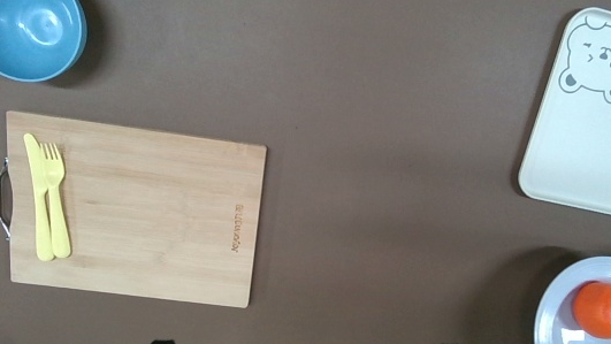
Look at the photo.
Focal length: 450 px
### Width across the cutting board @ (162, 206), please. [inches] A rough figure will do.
13 inches.

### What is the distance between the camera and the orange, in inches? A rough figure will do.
25 inches.

